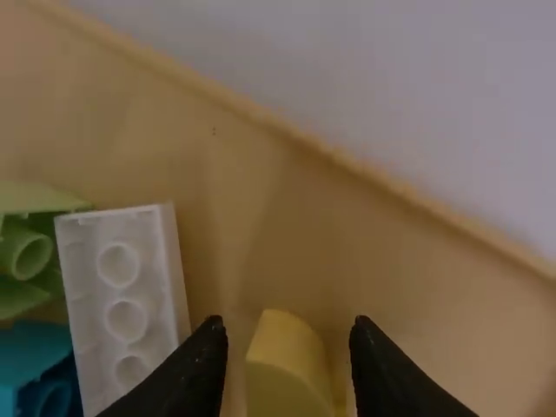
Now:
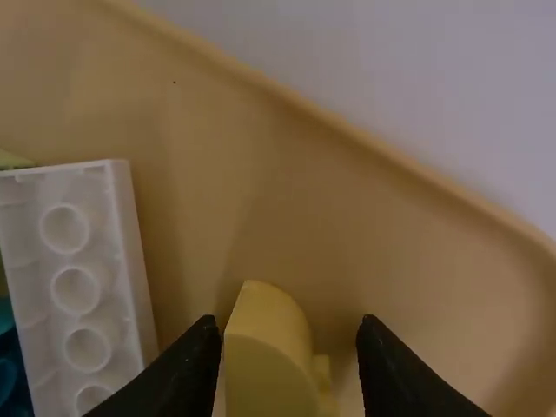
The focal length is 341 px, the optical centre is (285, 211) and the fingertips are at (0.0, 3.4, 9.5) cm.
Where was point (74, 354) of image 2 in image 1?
[122, 379]
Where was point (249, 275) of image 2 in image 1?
[269, 304]
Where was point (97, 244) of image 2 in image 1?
[146, 278]
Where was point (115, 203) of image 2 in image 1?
[163, 243]
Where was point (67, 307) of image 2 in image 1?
[117, 335]
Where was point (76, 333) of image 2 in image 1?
[126, 359]
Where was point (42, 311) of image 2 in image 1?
[95, 339]
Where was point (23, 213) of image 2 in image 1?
[82, 251]
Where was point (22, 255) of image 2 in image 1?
[81, 288]
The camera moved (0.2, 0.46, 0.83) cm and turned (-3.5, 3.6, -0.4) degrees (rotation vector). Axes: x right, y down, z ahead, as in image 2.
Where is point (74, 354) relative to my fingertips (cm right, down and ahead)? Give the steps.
Same point in image 1: (122, 379)
Lens distortion: small
Corrected for the turn = (122, 379) rotated by (3.5, -3.6, 0.4) degrees = (99, 358)
Disparity in x = 99 - 74 = 25 px
Pixels from centre = 99 - 285 = -186 px
Depth = (focal length × move right - pixels from centre × move ahead) / disparity = (341 × 0.2 - (-186) × 0.83) / 25 = (68.2 - (-154.38)) / 25 = 222.58 / 25 = 8.9 cm
Right of the camera = (x - centre x) × depth / focal length = (74 - 285) × 8.9 / 341 = -5.5 cm
Down from the camera = (y - centre y) × depth / focal length = (354 - 211) × 8.9 / 341 = 3.7 cm
From the fingertips = (right, down, depth) - fingertips = (-5.5, 3.7, 8.9) - (0.0, 3.4, 9.5) = (-5.5, 0.3, -0.6) cm
Between the fingers? no
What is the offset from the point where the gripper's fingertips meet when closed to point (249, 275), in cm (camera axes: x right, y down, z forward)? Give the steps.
Same point in image 1: (269, 304)
Lens distortion: small
Corrected for the turn = (269, 304) rotated by (3.5, -3.6, 0.4) degrees = (247, 282)
Disparity in y = 282 - 275 = 7 px, too small to triangulate
Estimated depth ≈ 9.5 cm
Right of the camera = (x - centre x) × depth / focal length = (249 - 285) × 9.5 / 341 = -1.0 cm
Down from the camera = (y - centre y) × depth / focal length = (275 - 211) × 9.5 / 341 = 1.8 cm
From the fingertips = (right, down, depth) - fingertips = (-1.0, 1.8, 9.5) - (0.0, 3.4, 9.5) = (-1.0, -1.6, 0.0) cm
Between the fingers? maybe
